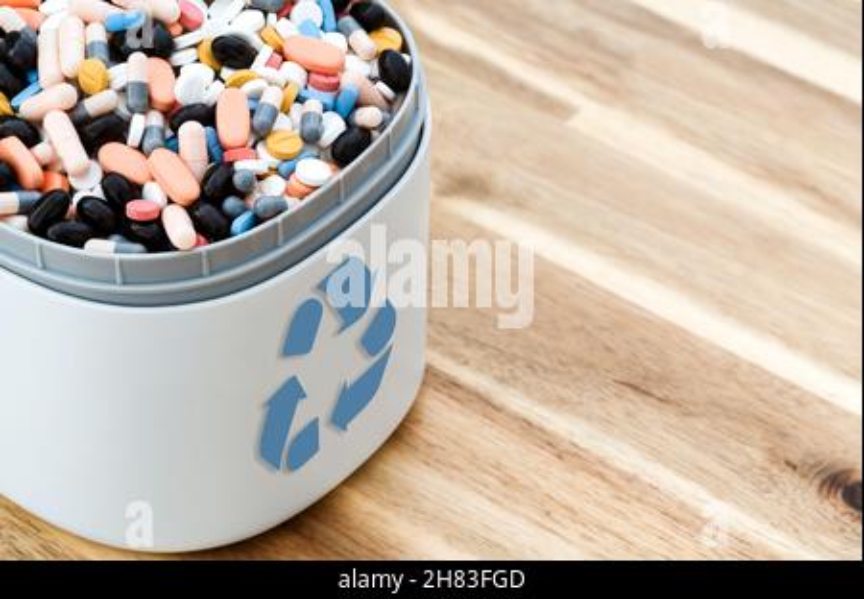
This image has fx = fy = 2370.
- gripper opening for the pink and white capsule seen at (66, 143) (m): 0.007
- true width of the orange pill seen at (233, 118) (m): 0.009
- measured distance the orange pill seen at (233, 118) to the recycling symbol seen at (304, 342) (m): 0.065
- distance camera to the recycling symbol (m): 0.652
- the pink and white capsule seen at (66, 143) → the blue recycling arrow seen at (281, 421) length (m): 0.100
